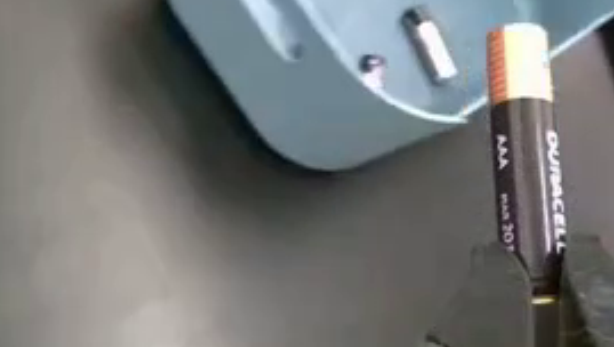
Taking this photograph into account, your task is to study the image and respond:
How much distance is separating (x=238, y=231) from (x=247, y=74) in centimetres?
7.5

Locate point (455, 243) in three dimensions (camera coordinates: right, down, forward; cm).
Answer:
(8.5, 4.0, 41.6)

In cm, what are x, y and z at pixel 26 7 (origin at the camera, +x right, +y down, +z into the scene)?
(-12.7, -7.7, 36.9)

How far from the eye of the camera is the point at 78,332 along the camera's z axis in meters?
0.323

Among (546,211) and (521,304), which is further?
(546,211)

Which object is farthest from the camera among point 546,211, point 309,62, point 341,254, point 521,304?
point 341,254

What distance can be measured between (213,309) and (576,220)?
247 millimetres

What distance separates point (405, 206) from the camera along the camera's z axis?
1.349ft

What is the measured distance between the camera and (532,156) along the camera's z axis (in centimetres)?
10.7

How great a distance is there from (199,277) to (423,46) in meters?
0.200

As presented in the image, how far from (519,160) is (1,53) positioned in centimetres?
30.4

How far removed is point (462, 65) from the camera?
0.466 meters

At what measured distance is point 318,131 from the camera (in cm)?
35.2

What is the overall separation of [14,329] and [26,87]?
0.352ft

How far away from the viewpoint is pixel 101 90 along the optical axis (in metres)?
0.367

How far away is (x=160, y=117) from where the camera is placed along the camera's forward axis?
1.223 ft

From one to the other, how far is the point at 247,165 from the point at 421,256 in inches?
4.17

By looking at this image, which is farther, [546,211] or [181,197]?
[181,197]

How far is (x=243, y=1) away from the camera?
12.89 inches

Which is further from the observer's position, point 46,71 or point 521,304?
point 46,71

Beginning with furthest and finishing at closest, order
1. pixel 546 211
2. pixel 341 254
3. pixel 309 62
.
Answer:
1. pixel 341 254
2. pixel 309 62
3. pixel 546 211

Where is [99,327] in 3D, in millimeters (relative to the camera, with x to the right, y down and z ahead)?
(-83, 63, 327)

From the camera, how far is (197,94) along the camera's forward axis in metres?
0.386
